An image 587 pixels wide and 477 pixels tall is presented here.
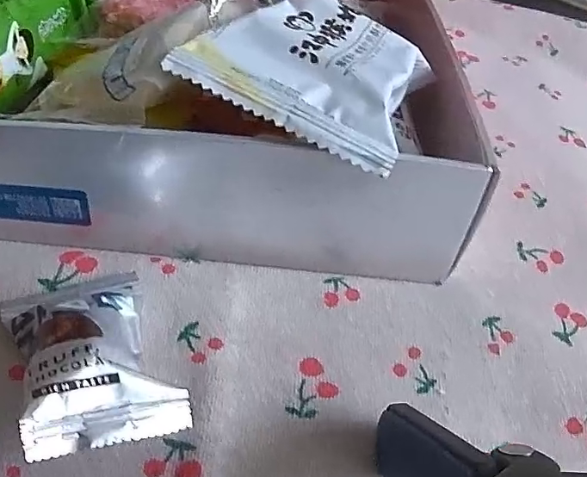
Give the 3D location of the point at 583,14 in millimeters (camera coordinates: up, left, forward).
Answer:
(130, -177, 338)

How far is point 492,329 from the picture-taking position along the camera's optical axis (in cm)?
18.2

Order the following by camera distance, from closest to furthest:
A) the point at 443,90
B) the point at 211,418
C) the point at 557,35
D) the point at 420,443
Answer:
1. the point at 420,443
2. the point at 211,418
3. the point at 443,90
4. the point at 557,35

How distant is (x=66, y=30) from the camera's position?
23.5 centimetres

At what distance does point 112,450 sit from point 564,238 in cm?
16.4

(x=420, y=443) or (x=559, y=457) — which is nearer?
(x=420, y=443)

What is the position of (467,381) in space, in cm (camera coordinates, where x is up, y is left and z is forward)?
(-3.8, -4.8, 16.9)

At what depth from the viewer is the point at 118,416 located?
12.5 cm

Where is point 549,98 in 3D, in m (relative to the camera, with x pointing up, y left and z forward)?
(0.064, -0.121, 0.280)

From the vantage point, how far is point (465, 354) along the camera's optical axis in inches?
6.88

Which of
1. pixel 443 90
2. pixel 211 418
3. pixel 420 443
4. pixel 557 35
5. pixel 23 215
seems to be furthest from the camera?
pixel 557 35

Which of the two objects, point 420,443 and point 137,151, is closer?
point 420,443

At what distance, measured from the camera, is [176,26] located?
185 millimetres

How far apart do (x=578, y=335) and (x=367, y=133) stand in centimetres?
9.3

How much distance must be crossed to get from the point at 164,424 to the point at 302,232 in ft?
0.224

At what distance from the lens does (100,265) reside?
178 mm

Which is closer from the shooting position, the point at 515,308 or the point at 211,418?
the point at 211,418

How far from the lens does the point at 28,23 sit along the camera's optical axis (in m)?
0.212

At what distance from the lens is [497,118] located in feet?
0.858

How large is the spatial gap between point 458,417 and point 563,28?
0.251 m

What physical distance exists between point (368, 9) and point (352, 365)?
163 mm

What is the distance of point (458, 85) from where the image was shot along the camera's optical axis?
0.194m
